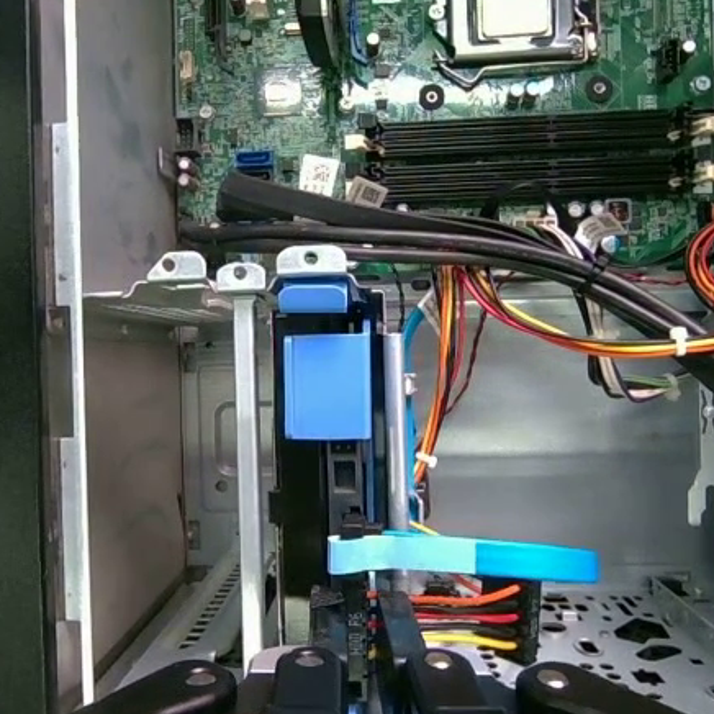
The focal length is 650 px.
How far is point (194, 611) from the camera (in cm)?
24.4
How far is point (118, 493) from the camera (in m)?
0.23
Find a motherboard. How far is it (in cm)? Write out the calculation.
Position in the image: (456, 82)
Edges: (177, 110), (709, 110)
Apparent size = 709 - 177 = 532 px
Actual size ~ 23.9 cm
Depth = focal length * actual size / apparent size = 650 * 23.9 / 532 = 29.2 cm
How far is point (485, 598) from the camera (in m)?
0.17
